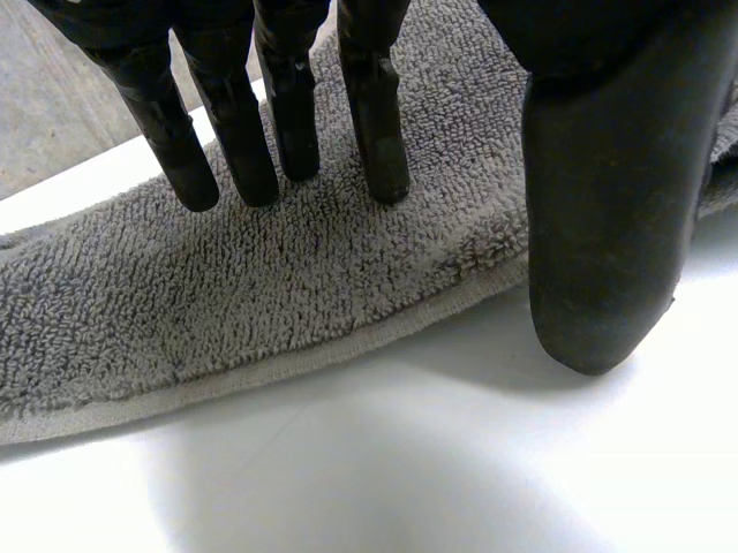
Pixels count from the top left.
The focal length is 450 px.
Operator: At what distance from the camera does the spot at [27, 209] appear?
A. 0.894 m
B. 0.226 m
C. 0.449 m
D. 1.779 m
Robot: C. 0.449 m
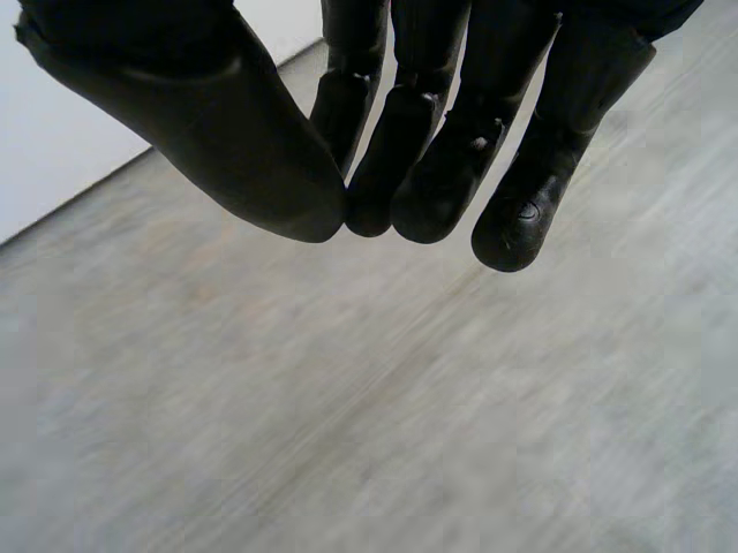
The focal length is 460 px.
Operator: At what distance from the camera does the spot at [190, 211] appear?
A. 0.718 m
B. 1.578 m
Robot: A. 0.718 m
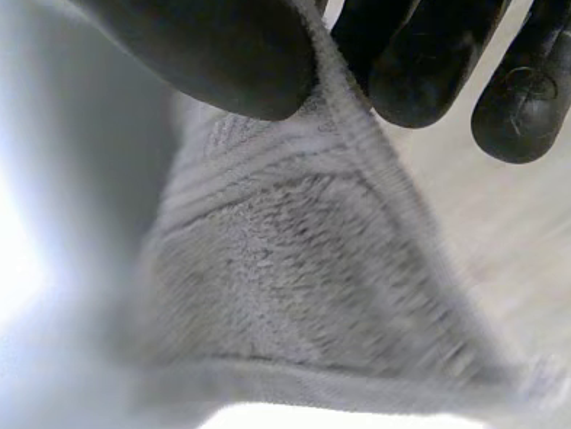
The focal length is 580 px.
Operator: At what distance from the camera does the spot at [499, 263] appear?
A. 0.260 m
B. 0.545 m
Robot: B. 0.545 m
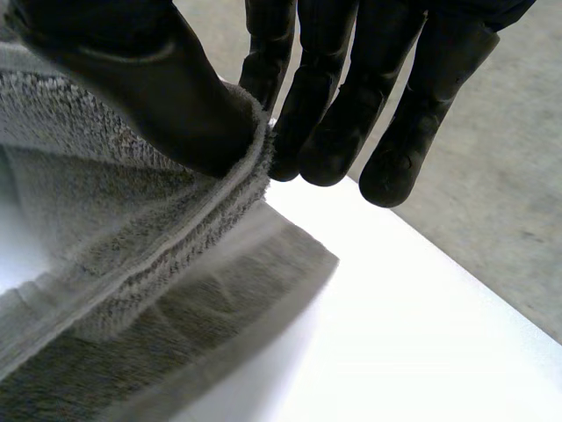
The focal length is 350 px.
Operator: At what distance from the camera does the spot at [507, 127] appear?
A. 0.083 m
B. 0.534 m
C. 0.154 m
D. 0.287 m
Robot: B. 0.534 m
